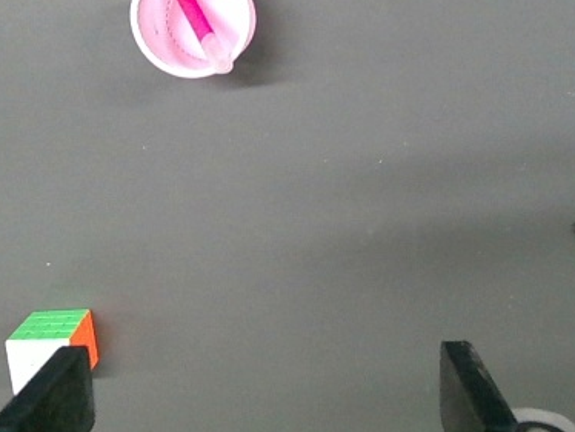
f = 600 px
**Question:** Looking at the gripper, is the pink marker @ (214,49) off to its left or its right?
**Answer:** Left

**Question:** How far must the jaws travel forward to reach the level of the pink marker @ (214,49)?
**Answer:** 13.4 in

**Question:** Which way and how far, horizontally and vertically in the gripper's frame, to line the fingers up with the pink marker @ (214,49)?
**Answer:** Left by 2.6 in, up by 4.8 in

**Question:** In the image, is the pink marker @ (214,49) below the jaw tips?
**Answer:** No

